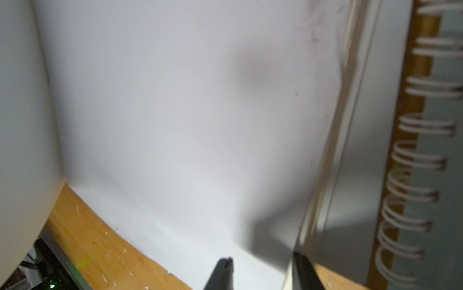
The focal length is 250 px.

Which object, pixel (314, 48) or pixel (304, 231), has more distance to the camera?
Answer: pixel (304, 231)
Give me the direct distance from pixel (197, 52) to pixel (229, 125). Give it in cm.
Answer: 2.6
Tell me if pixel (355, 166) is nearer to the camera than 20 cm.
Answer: Yes.
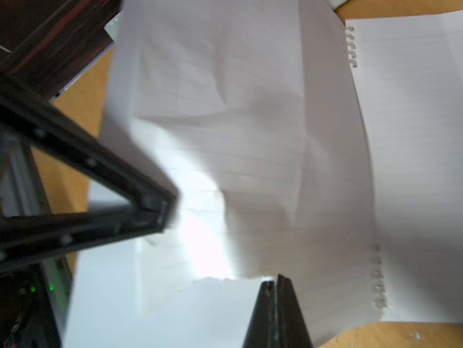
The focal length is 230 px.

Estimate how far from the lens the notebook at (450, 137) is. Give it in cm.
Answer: 16.9
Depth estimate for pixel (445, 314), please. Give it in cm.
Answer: 14.9
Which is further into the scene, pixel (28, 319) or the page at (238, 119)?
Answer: pixel (28, 319)
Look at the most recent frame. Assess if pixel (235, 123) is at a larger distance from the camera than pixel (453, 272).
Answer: No.
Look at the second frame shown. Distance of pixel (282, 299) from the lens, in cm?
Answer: 7.8
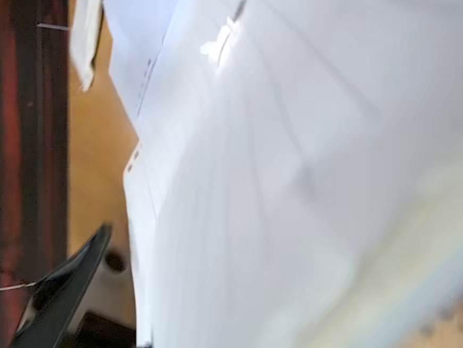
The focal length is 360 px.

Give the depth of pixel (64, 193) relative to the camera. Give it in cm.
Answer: 63.6
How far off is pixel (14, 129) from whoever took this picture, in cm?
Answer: 56.5
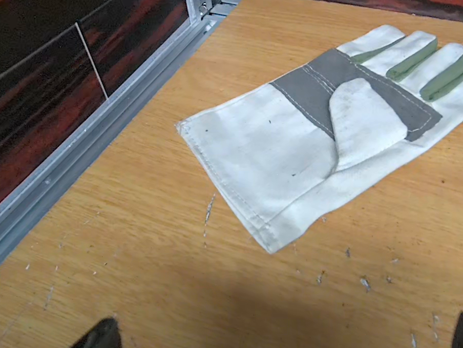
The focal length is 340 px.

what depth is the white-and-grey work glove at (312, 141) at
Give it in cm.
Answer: 24.8
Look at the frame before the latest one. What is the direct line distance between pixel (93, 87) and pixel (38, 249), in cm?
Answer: 39.2
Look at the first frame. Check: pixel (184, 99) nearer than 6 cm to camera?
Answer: No.
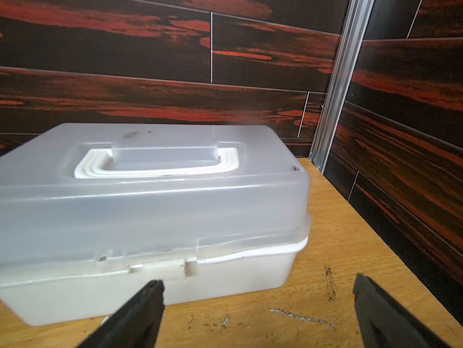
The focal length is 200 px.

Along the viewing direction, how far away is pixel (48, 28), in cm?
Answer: 36.3
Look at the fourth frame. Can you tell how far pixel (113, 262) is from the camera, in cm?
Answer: 21.7
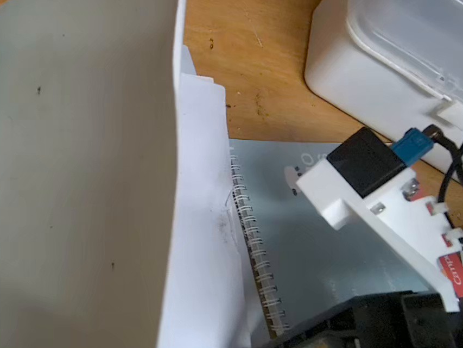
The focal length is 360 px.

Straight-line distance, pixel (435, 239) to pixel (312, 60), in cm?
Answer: 25.4
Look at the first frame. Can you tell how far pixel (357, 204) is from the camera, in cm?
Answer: 7.8
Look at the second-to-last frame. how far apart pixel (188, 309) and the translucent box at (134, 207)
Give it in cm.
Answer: 11.2
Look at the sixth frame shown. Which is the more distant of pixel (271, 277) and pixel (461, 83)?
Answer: pixel (461, 83)
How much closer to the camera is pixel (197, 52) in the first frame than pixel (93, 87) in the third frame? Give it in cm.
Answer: 29.7
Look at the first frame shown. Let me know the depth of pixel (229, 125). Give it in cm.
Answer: 8.8
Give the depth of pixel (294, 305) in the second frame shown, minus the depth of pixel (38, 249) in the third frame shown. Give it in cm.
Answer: -54.5
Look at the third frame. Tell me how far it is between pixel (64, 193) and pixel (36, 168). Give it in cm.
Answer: 7.0
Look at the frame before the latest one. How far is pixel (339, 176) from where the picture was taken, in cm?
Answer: 46.9
